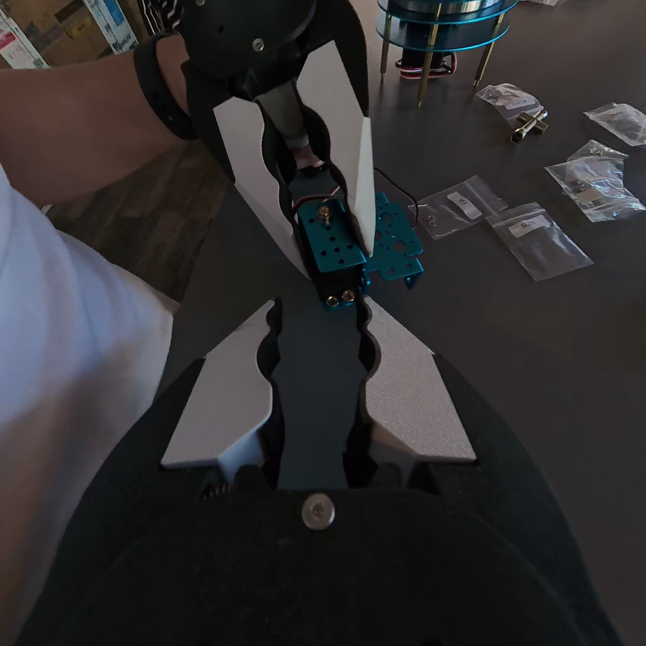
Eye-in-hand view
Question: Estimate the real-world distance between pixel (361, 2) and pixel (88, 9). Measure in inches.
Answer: I'd say 125.9 inches.

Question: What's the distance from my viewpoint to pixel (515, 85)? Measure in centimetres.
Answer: It's roughly 27.8 centimetres from the lens.

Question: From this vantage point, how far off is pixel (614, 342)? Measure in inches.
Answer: It's roughly 6.2 inches from the lens.

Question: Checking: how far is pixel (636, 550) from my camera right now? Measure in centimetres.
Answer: Estimated at 11.6 centimetres.

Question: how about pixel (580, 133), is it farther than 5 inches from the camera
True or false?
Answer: true

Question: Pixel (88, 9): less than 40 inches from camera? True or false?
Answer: false

